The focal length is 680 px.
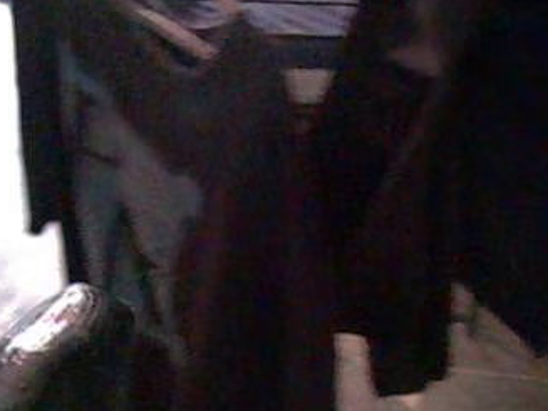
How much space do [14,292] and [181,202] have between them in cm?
84.0

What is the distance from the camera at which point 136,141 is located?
0.490 m

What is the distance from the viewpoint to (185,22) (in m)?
0.419

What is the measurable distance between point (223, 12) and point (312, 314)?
18.8cm

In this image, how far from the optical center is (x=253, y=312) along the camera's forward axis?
1.424ft

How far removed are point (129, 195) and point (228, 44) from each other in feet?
0.674

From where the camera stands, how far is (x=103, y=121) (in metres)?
0.528

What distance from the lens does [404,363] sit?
0.563 m

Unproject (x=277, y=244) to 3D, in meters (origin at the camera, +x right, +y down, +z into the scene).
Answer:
(0.003, 0.023, 0.407)

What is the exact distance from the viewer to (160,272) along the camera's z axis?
1.827 ft

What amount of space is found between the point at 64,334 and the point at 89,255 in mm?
593

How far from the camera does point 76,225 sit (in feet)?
2.120

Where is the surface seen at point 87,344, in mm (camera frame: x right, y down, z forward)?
(-22, 17, 81)

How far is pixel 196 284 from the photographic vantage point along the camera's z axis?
46.4 centimetres

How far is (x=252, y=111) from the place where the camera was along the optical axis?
1.239 feet

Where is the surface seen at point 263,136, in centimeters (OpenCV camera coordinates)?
(-0.5, -3.7, 38.1)

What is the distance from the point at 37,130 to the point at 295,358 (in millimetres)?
331
